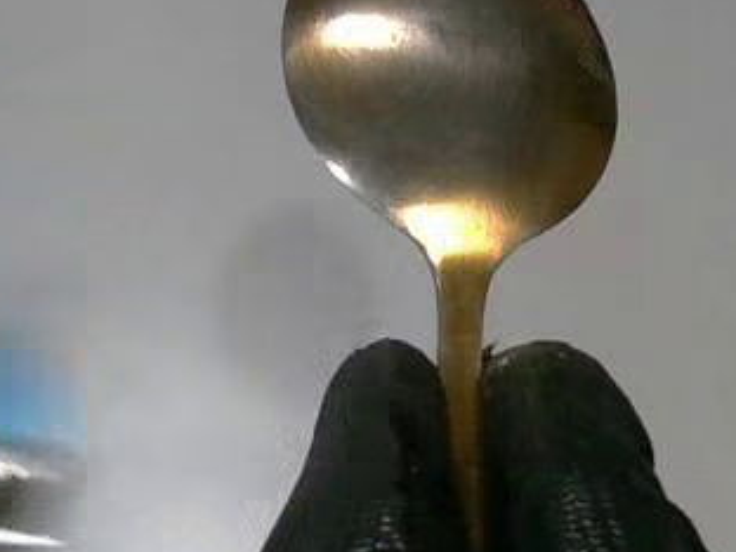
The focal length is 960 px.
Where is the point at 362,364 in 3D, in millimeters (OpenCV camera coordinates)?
(-1, 9, 100)

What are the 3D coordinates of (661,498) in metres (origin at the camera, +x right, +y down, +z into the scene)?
(0.023, 0.017, 0.074)

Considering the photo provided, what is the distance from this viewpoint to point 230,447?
210 millimetres

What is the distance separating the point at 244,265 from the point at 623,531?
19.4 cm

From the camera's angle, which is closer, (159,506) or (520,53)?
(520,53)

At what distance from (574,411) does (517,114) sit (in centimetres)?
4.9

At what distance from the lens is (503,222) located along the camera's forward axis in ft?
0.39

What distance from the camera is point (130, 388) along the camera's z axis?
0.729 feet

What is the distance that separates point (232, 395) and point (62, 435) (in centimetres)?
3.8

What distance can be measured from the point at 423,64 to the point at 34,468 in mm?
134

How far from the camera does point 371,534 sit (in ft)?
0.22

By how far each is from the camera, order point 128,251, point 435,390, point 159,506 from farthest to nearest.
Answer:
point 128,251 > point 159,506 > point 435,390

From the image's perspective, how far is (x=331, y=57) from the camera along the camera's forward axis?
122 millimetres

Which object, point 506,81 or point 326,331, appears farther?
point 326,331

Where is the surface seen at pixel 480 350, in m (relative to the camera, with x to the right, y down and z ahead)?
(0.013, 0.009, 0.112)

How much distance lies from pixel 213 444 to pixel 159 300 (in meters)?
0.05

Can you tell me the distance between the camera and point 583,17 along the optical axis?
0.13 m

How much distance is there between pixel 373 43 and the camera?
0.398 ft

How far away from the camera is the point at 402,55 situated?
0.12 metres

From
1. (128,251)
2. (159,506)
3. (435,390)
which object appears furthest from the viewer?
(128,251)

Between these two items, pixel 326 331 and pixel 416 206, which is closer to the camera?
pixel 416 206

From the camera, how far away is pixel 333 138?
0.12 metres

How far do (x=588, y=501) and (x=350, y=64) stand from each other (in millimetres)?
69
